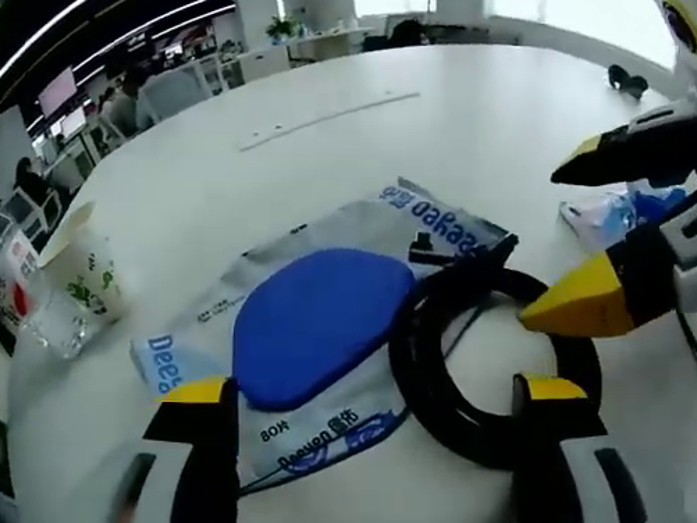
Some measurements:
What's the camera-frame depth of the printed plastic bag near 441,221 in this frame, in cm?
17.3 cm.
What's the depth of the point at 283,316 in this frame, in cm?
15.3 cm.
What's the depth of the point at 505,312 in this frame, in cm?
14.5 cm.
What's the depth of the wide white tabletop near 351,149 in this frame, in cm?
29.9 cm.
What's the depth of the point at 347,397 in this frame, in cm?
12.6 cm.
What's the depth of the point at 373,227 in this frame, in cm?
18.7 cm.
